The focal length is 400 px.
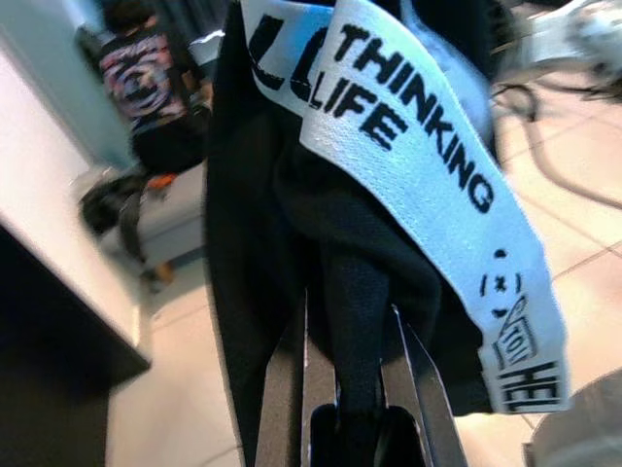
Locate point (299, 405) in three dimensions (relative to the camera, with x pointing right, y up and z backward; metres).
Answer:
(-0.003, -0.030, -0.068)

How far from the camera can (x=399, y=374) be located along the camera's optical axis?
72 mm

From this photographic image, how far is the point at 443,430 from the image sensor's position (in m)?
0.066

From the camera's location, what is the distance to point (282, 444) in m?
0.064

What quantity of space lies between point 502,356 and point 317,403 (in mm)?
96

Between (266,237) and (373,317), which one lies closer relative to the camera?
(373,317)

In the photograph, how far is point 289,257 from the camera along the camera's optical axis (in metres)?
0.100

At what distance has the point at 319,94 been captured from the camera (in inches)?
3.10

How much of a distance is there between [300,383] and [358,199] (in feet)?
0.120

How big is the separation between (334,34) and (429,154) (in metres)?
0.033

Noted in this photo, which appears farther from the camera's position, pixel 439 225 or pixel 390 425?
pixel 439 225

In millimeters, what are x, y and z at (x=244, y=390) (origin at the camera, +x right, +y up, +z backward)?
(-19, -42, -105)

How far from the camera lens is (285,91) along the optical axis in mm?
99

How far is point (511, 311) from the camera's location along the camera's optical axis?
128 mm

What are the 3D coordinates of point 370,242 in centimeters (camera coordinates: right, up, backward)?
(1.1, -0.2, -7.9)

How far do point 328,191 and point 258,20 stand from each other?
2.04 inches

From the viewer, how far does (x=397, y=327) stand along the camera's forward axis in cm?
8.1

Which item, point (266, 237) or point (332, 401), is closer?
point (332, 401)

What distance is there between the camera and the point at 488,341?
12.8 centimetres
